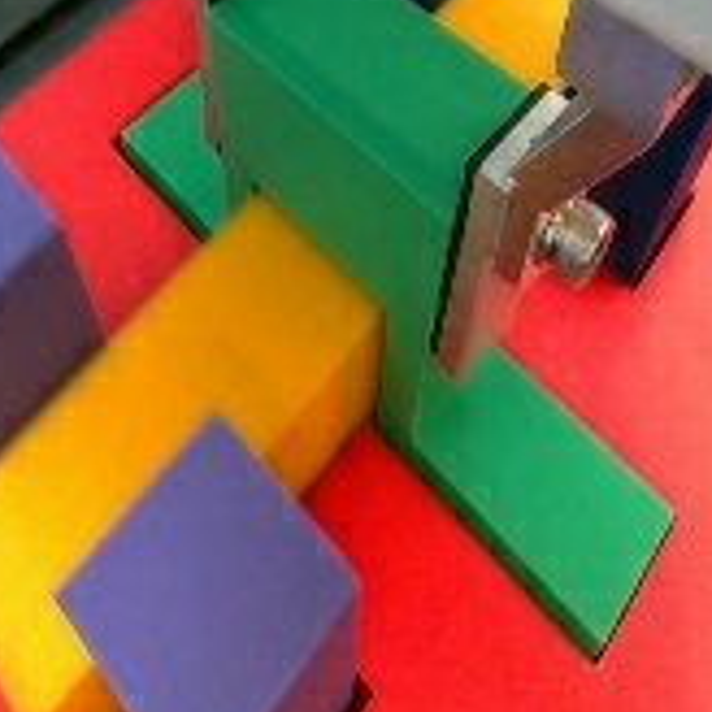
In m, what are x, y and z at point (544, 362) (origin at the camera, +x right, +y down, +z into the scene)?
(0.046, 0.001, 0.170)

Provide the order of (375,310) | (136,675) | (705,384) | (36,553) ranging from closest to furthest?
(136,675) < (36,553) < (375,310) < (705,384)

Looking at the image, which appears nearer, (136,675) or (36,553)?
(136,675)

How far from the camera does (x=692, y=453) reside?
0.161m

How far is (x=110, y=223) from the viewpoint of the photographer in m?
0.182

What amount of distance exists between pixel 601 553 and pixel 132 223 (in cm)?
13.2

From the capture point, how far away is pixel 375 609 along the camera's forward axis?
144mm

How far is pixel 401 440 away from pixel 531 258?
0.178 feet

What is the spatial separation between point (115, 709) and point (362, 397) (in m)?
0.069

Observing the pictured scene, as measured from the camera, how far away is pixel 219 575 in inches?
3.57

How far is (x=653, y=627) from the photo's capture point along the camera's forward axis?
145 millimetres

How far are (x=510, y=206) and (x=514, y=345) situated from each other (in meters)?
0.069

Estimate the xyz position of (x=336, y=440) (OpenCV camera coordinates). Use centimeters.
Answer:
(-0.5, 1.4, 15.2)

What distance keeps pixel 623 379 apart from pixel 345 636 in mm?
99

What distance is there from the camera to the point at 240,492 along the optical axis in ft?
0.312

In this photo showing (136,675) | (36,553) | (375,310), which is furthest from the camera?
(375,310)

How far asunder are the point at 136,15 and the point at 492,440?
155 mm

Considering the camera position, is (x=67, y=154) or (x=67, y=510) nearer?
(x=67, y=510)

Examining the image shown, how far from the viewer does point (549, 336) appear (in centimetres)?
17.3

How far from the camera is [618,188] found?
165 millimetres

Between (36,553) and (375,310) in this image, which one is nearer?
(36,553)

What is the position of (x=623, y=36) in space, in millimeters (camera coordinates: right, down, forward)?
(34, -31, 89)

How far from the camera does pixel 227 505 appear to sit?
9.4cm
